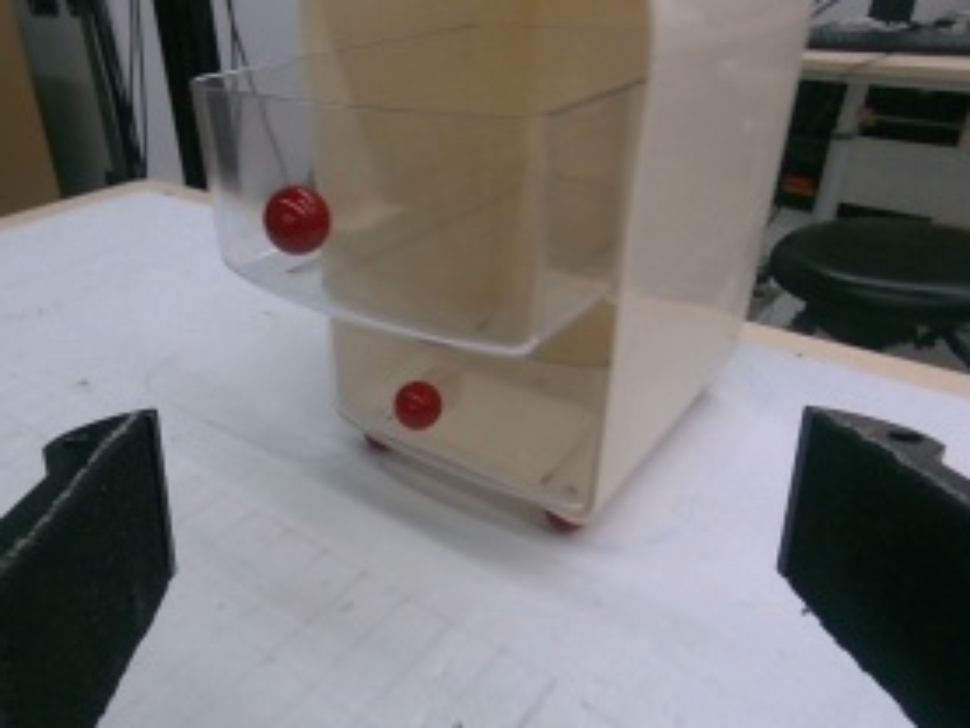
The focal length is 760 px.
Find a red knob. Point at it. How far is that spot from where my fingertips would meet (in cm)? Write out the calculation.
Where the fingertips would meet: pixel (454, 463), depth ≈ 11.2 cm
Red knob: pixel (292, 218), depth ≈ 21.7 cm
Ahead = object depth − fingertip depth = 21.7 − 11.2 = 10.5 cm
Right of the fingertips ≈ -3.8 cm
Down from the fingertips ≈ -6.4 cm
Distance = √(ahead² + right² + down²) = √(10.5² + (-3.8)² + (-6.4)²) = 12.9 cm
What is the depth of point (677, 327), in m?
0.28
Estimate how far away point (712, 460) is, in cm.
32.0
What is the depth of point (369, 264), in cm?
21.8
